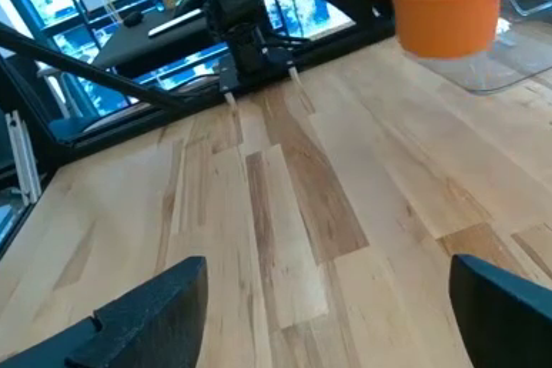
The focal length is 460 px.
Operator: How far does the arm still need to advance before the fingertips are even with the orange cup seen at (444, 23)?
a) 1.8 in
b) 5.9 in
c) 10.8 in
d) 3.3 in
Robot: c)
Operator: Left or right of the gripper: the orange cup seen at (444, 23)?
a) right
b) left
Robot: a)
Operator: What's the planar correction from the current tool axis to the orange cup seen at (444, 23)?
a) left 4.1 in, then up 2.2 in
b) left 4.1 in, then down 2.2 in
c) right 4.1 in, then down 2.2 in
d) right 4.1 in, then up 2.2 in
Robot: d)
